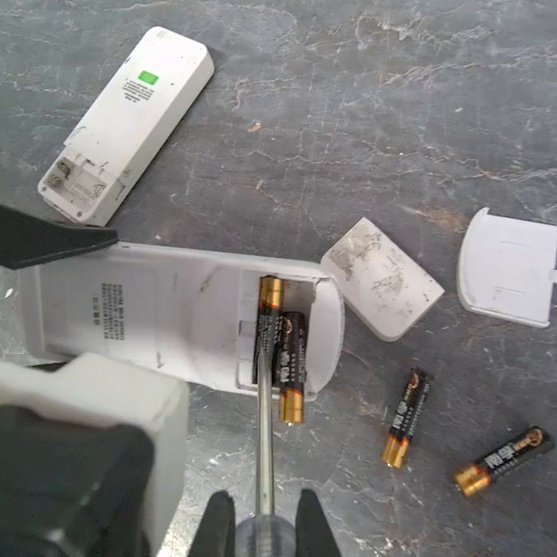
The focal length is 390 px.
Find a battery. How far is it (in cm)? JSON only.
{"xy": [533, 441], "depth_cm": 16.1}
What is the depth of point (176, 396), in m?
0.079
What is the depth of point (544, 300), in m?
0.182
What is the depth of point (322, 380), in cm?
16.2
